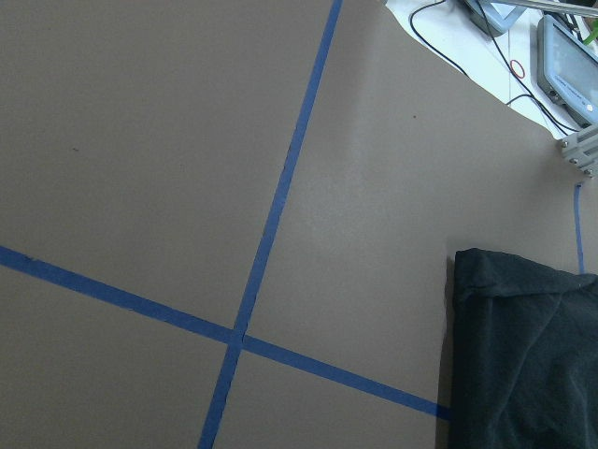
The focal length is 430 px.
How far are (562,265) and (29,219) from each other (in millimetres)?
539

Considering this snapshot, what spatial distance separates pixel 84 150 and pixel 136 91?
0.063 metres

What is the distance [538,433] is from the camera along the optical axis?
1.279 feet

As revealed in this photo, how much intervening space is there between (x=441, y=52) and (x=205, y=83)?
0.529 metres

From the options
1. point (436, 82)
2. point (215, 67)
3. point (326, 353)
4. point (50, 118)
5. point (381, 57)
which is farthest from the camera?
point (436, 82)

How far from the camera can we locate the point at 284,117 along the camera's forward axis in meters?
0.379

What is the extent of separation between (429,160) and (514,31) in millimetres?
637

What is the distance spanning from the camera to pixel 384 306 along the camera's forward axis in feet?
1.198

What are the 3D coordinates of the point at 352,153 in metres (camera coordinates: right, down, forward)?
(0.049, -0.068, 0.404)

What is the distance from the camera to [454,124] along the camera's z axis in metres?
0.498

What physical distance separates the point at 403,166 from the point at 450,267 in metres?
0.109

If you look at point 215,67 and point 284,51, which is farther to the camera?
point 284,51

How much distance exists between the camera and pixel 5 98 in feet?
0.896

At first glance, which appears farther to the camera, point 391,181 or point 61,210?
point 391,181

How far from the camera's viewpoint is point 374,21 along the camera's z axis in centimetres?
48.6

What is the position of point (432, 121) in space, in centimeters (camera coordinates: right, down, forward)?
(14.6, -11.7, 47.9)

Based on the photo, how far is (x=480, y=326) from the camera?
0.392 meters

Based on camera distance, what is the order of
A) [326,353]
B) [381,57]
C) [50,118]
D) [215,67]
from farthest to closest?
1. [381,57]
2. [215,67]
3. [326,353]
4. [50,118]

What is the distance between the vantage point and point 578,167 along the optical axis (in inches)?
23.55

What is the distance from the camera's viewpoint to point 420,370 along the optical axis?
361 millimetres

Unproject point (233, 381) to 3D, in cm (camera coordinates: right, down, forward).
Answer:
(-4.3, 10.1, 28.5)

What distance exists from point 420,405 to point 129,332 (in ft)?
0.761

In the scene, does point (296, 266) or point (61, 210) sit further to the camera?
point (296, 266)
